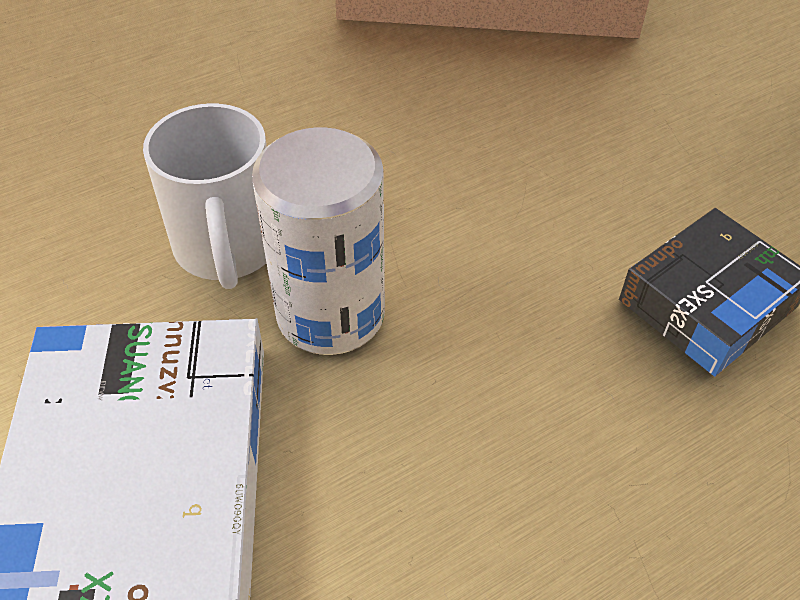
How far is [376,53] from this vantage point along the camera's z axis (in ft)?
2.278

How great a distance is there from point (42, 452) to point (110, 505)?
49 mm

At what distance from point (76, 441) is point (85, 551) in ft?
0.197

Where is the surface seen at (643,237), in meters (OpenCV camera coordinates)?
(0.161, -0.041, 0.570)

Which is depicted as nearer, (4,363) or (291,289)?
(291,289)

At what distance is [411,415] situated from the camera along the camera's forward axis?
1.585ft

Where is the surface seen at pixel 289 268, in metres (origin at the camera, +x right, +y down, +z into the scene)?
(-0.058, -0.016, 0.450)

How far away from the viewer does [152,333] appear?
0.476 metres

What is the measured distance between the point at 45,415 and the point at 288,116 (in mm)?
298

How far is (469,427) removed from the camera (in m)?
0.479

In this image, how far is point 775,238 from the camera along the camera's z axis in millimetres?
570

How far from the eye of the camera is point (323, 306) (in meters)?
0.468

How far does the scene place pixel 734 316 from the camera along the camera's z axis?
490mm

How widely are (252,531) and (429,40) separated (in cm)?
43.8

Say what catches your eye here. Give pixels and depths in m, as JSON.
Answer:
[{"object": "mug", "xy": [195, 203], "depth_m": 0.491}]

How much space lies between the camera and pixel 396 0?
0.703 metres

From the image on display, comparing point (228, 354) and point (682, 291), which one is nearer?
point (228, 354)

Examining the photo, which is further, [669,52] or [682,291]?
[669,52]
